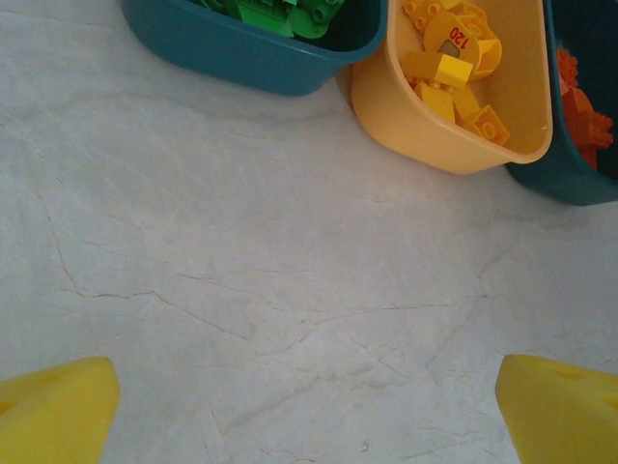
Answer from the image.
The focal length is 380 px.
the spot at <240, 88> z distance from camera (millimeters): 258
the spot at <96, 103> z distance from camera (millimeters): 215
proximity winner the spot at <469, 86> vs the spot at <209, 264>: spot at <209, 264>
